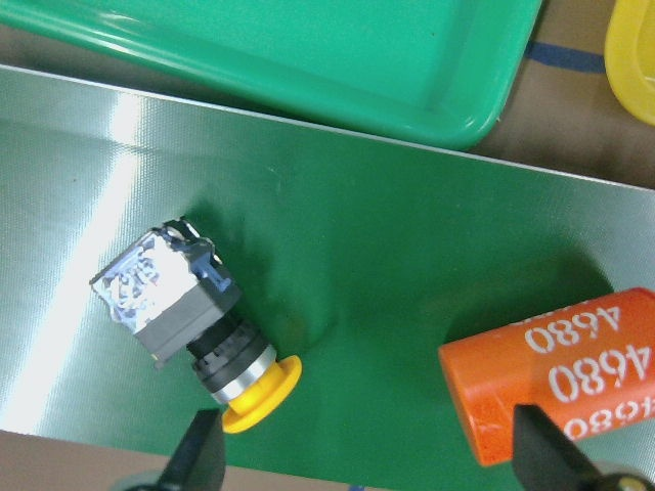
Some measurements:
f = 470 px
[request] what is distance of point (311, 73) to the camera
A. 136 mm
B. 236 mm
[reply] B. 236 mm
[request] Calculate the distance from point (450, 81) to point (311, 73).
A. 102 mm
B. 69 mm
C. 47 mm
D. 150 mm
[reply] B. 69 mm
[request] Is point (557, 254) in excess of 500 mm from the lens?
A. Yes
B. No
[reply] B. No
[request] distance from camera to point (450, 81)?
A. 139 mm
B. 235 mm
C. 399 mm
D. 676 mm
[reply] B. 235 mm
